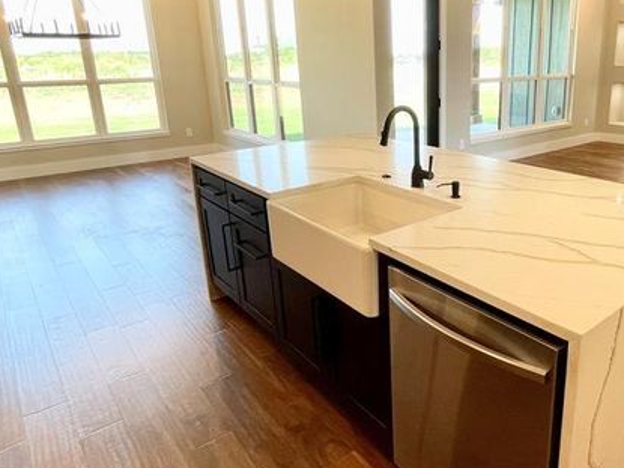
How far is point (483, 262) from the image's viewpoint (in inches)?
48.5

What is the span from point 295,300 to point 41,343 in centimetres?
160

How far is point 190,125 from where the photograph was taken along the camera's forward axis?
7568 millimetres

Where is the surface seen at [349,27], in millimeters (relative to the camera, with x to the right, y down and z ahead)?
(369, -1883, 4195)

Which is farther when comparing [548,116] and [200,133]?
[200,133]

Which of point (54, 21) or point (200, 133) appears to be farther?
point (200, 133)

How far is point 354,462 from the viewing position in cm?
187

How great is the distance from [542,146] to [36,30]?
6.37 meters

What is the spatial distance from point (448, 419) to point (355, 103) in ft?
11.5

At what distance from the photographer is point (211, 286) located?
125 inches

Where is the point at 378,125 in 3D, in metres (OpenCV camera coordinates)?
(0.64, -1.00, 4.24)

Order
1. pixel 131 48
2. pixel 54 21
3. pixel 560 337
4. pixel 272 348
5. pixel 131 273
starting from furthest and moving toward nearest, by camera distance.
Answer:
pixel 131 48 → pixel 54 21 → pixel 131 273 → pixel 272 348 → pixel 560 337

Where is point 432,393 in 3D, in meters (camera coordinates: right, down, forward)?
(0.36, 0.46, 1.37)

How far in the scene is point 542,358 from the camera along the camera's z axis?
988 mm

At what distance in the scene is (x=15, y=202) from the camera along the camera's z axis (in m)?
5.82

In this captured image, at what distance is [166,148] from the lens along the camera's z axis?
752cm

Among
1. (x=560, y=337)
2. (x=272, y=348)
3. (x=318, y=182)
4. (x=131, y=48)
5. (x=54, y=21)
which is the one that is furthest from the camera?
(x=131, y=48)

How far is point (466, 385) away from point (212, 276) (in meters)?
2.12

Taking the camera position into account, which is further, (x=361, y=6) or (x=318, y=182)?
(x=361, y=6)

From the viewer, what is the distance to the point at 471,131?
5727 millimetres

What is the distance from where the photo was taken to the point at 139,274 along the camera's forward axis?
12.0 ft

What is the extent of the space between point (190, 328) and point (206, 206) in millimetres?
682

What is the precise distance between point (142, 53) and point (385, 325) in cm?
664
